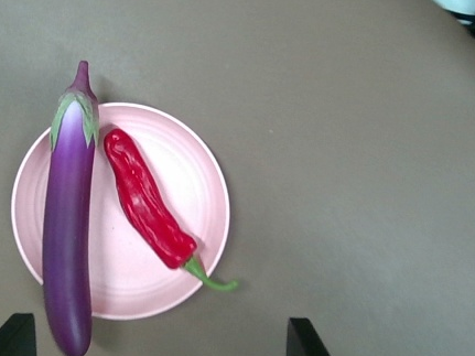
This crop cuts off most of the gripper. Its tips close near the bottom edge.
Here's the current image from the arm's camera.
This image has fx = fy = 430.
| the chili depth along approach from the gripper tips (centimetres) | 21.7 |
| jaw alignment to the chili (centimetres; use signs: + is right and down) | [-2.7, -1.6] |
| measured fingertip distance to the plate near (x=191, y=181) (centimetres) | 24.5 |
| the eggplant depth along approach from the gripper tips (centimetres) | 19.1 |
